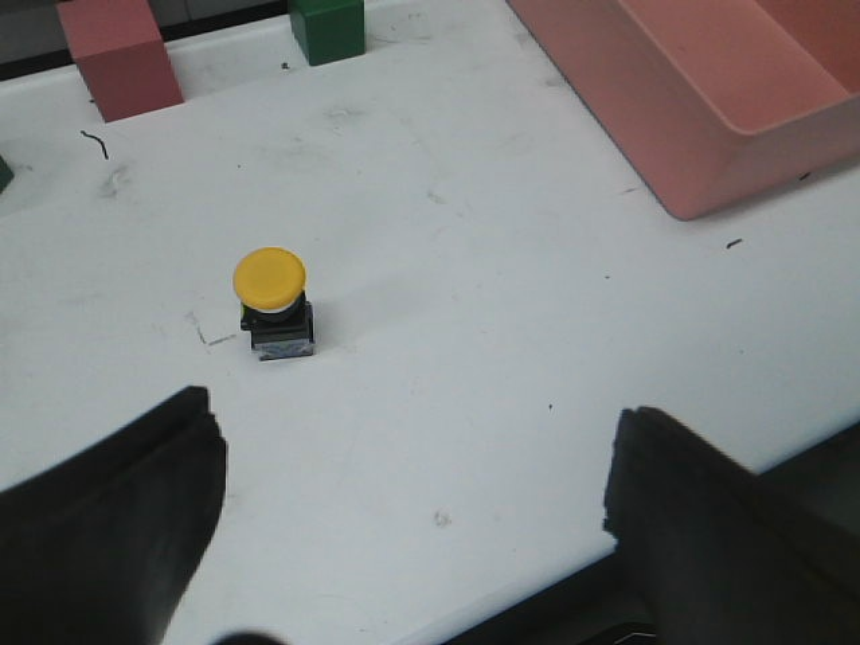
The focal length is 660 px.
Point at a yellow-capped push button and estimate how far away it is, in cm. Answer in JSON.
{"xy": [270, 274], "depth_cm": 34.8}
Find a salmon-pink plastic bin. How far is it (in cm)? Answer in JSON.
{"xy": [742, 79], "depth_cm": 55.6}
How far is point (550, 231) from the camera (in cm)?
47.0
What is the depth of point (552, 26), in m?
0.532
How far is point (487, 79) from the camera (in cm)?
54.1
